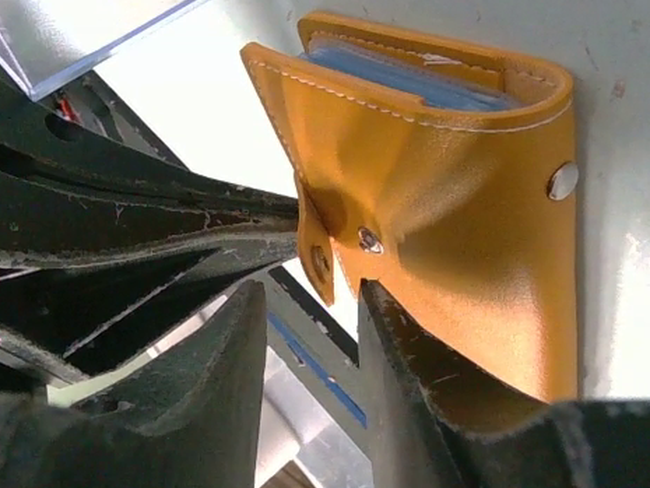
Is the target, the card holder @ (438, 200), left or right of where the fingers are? Right for the card holder @ (438, 200).
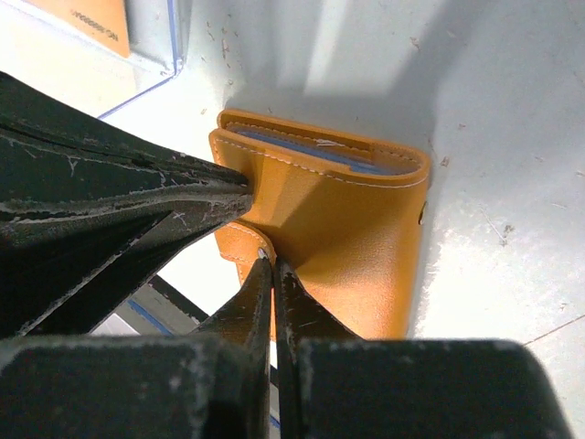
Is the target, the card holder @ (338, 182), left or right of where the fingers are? Right for the card holder @ (338, 182).
